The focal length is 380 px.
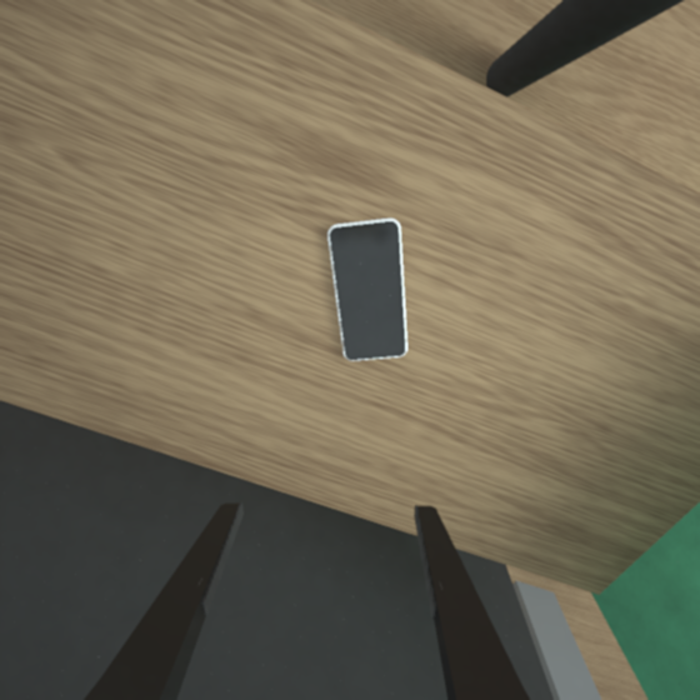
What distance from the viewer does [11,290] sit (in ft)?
1.429

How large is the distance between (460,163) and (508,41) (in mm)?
850

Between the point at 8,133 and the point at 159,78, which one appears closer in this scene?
the point at 159,78

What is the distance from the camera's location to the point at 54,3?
0.326 m

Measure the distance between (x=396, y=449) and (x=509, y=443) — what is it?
14.5cm

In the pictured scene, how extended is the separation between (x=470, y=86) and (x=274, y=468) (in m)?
0.486

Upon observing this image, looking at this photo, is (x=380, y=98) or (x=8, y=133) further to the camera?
(x=8, y=133)

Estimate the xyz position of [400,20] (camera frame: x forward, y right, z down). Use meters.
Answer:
(0.921, 0.122, -0.791)

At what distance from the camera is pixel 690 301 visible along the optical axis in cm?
41.0

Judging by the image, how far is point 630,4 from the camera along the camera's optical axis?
459 mm

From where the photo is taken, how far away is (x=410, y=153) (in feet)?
1.187

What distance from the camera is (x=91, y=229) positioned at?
1.323ft

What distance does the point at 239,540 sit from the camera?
0.670 meters

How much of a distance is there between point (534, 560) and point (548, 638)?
1358 millimetres

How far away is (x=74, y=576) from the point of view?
1.745 feet

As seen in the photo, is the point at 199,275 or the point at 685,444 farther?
the point at 685,444

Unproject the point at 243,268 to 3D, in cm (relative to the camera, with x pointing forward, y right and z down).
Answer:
(41.4, -11.5, -8.8)
